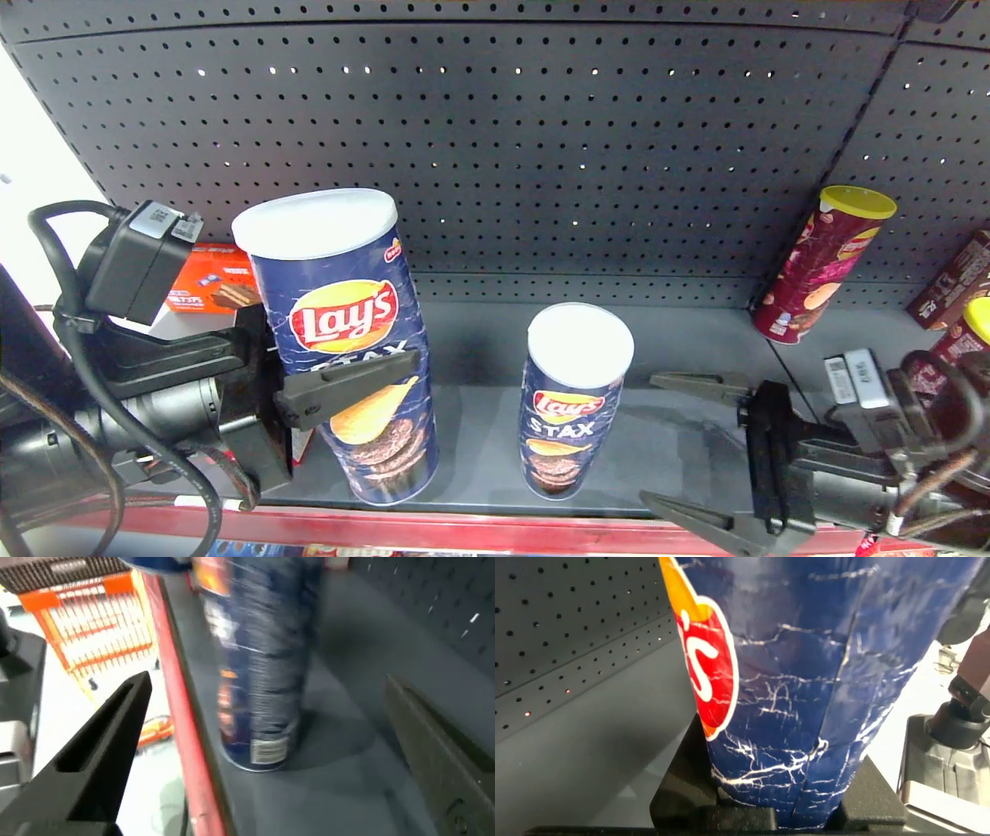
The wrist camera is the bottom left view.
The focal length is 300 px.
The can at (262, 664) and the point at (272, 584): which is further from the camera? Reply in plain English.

Seen from the camera, of the can at (262, 664) and the point at (272, 584) the further one is the can at (262, 664).

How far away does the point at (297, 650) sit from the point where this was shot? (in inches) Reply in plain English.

The z-distance from the camera to the point at (297, 650) is 6.6 in.

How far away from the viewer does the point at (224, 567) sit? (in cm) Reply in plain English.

Looking through the camera, the point at (224, 567) is about 13.8 cm away.

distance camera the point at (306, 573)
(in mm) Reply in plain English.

Along the camera's viewing axis, the point at (306, 573) is 139 mm out.

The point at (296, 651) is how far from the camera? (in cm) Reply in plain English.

Measured from the camera, the point at (296, 651) is 16.9 cm away.

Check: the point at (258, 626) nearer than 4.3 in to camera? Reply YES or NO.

NO

